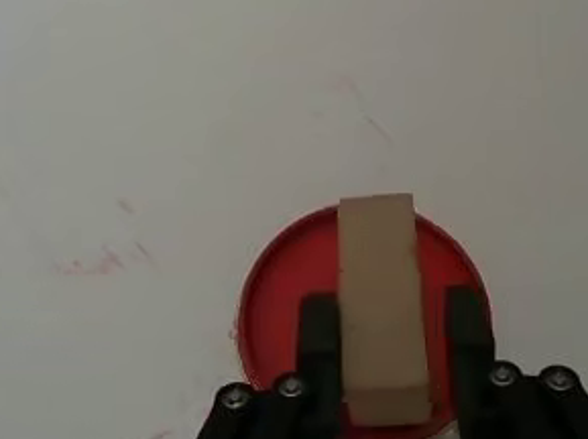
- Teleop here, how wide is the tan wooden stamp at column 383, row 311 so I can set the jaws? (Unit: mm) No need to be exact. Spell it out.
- Eighteen millimetres
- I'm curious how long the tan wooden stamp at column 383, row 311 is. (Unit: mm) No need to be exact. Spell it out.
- Fifty millimetres
